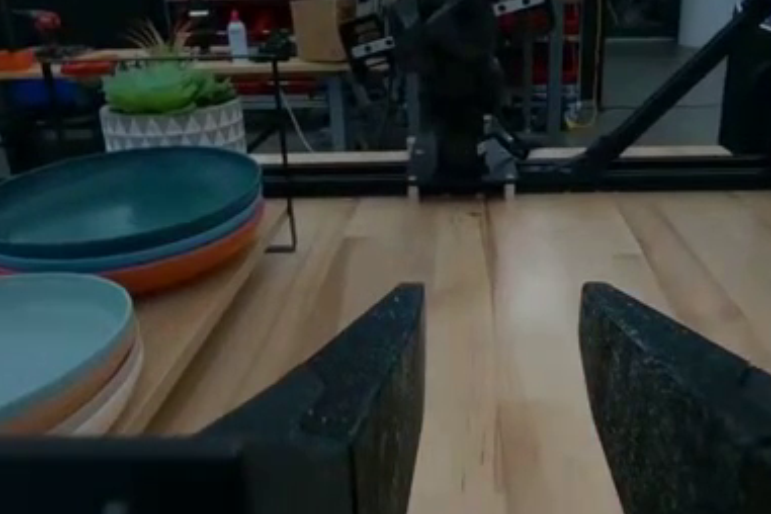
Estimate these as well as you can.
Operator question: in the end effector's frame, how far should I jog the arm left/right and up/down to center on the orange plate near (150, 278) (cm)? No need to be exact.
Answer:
It's 20 cm to the left and 13 cm down.
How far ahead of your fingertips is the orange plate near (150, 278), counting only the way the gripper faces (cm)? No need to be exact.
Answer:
The orange plate near (150, 278): 27 cm.
